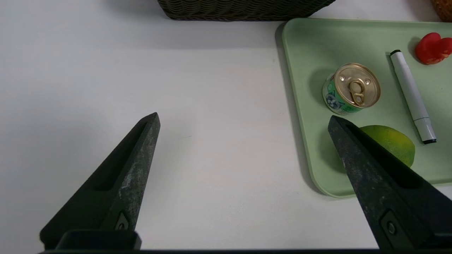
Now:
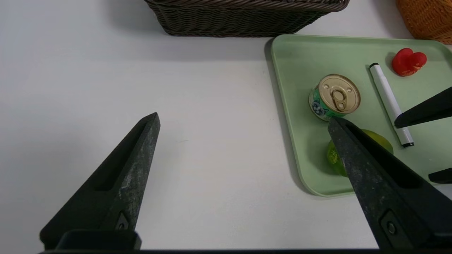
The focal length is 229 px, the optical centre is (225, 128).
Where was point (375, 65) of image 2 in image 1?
[397, 52]
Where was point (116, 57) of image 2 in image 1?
[115, 44]
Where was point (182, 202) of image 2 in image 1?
[185, 202]
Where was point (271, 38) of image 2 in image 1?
[283, 23]
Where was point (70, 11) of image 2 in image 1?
out of view
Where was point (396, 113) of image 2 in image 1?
[418, 106]
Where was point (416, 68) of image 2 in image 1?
[444, 56]
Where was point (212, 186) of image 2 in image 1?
[217, 185]
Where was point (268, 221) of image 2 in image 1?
[276, 222]
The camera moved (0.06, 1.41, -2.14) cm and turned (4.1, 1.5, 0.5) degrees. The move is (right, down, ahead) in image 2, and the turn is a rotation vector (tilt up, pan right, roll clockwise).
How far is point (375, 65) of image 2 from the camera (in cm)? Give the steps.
In image 1: (397, 52)
Lens distortion: small
Without the rotation = (397, 52) rotated by (-4.1, -1.5, -0.5) degrees = (384, 70)
Disparity in x = 384 - 375 = 9 px, too small to triangulate
Depth ~ 39.1 cm
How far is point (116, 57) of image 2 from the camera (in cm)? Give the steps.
In image 1: (115, 44)
Lens distortion: small
Without the rotation = (115, 44) rotated by (-4.1, -1.5, -0.5) degrees = (110, 62)
Disparity in x = 110 - 116 = -6 px, too small to triangulate
Depth ~ 32.8 cm
